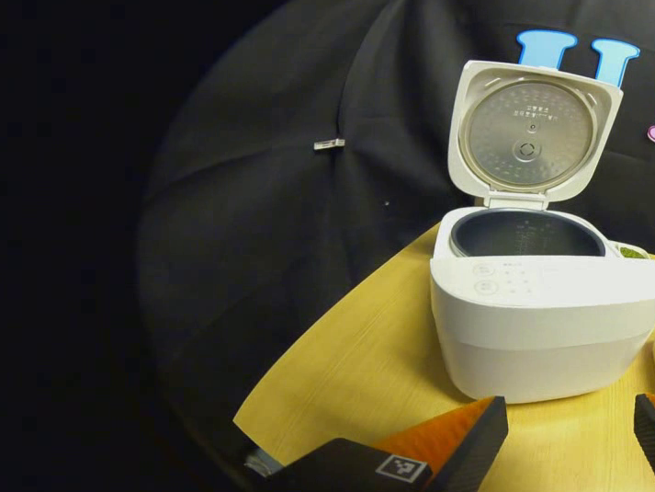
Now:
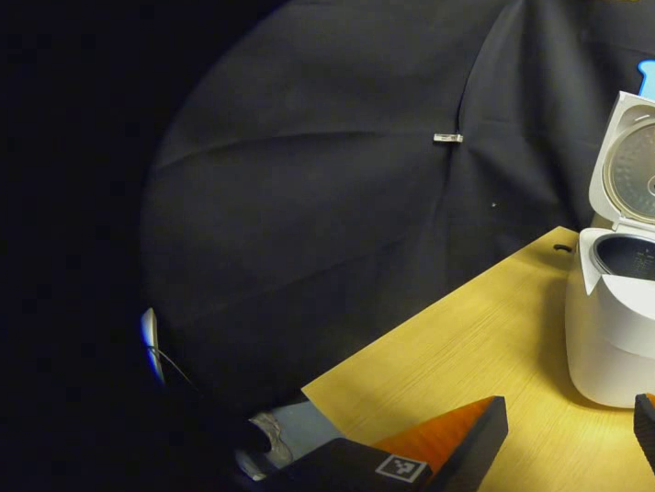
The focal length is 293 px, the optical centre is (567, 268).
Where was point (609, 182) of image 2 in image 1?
[469, 156]
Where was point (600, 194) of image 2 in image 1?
[462, 170]
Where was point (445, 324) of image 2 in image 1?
[331, 338]
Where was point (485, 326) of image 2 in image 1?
[368, 334]
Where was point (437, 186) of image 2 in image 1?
[327, 194]
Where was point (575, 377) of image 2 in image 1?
[453, 377]
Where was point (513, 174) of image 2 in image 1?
[398, 168]
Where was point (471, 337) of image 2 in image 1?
[356, 348]
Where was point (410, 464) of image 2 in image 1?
on the gripper
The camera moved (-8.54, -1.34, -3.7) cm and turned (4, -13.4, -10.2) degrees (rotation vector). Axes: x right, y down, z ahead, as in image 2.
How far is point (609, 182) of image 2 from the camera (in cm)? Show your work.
In image 1: (469, 156)
Lens distortion: too large to triangulate
Depth ≈ 45.1 cm
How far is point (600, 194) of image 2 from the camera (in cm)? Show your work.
In image 1: (462, 170)
Lens distortion: too large to triangulate
Depth ≈ 46.2 cm
